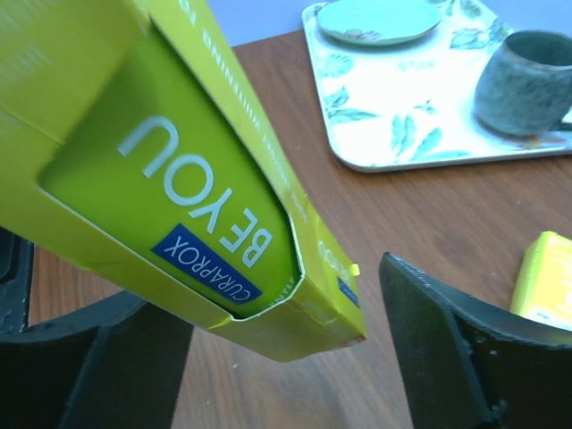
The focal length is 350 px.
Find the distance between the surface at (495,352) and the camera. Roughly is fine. 64mm.
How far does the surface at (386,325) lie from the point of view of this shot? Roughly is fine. 275mm.
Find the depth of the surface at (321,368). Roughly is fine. 259mm.
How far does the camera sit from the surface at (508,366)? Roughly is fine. 60mm.
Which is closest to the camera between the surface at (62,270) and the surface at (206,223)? The surface at (206,223).
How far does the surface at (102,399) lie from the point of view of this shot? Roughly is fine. 74mm.
